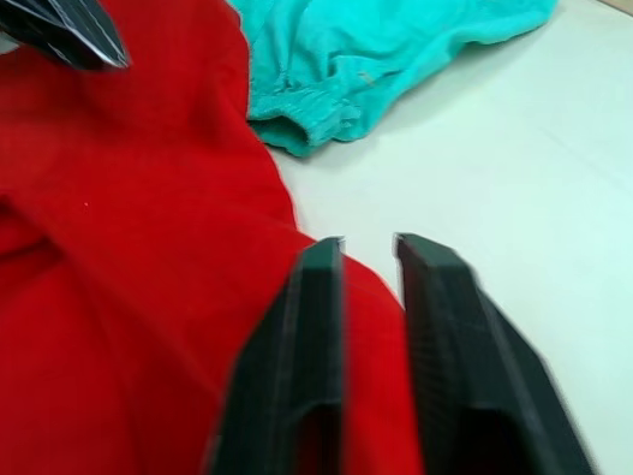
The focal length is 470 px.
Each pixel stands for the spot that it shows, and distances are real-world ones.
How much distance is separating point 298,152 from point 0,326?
136 millimetres

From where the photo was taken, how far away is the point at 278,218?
18.6cm

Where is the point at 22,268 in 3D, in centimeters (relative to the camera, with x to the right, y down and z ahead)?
(-10.7, 1.1, 17.6)

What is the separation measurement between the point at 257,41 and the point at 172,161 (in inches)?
4.13

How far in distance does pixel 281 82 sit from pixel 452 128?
10.3cm

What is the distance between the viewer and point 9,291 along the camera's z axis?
16.8 centimetres

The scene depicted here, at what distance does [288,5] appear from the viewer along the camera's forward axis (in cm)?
28.9

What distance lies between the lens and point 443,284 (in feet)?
0.240

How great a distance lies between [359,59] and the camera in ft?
0.840

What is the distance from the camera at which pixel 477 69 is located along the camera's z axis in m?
0.322

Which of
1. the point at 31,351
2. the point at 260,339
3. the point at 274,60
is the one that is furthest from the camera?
the point at 274,60

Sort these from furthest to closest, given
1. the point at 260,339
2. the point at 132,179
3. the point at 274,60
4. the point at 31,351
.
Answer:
the point at 274,60 > the point at 132,179 > the point at 31,351 > the point at 260,339

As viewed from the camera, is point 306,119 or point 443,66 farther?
point 443,66

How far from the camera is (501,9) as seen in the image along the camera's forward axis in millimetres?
377

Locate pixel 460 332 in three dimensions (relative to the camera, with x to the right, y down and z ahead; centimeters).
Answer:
(2.0, 1.3, 6.6)

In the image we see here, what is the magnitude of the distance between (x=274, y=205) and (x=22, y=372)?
0.103 meters

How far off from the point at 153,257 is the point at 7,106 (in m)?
0.110

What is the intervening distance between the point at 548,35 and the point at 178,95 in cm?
32.2

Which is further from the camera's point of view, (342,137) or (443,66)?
(443,66)

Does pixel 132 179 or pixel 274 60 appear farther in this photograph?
pixel 274 60

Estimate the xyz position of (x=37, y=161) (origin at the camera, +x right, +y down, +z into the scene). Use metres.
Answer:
(-0.115, -0.031, 0.197)

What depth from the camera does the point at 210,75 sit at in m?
0.222

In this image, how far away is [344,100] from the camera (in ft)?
0.742
